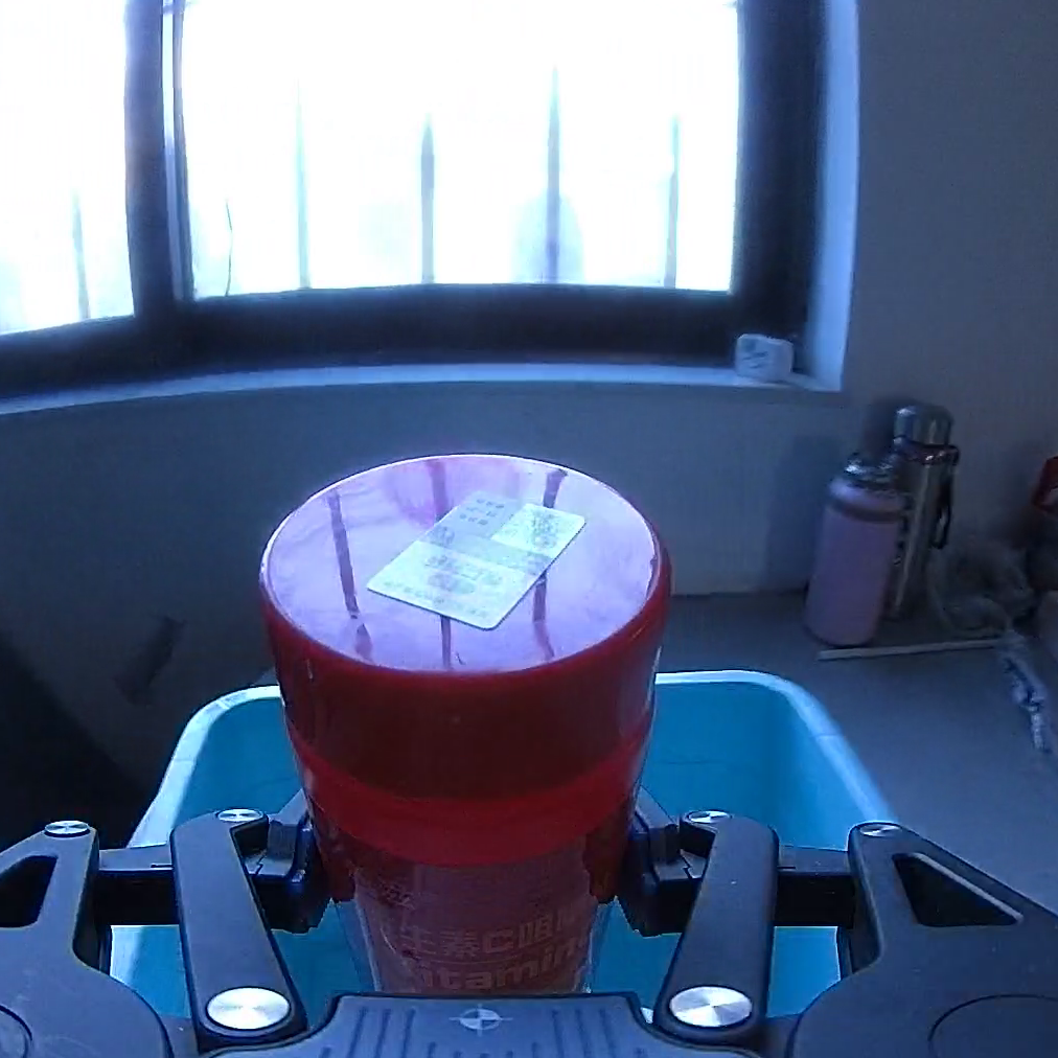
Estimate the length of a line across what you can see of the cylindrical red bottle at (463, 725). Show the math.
True size ≈ 4.2 cm
Opposite edges: (286, 725), (649, 725)
Size in the image = 649 - 286 = 363 px
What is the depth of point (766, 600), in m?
0.827
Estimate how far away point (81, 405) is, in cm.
72.6
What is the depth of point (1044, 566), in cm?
74.3
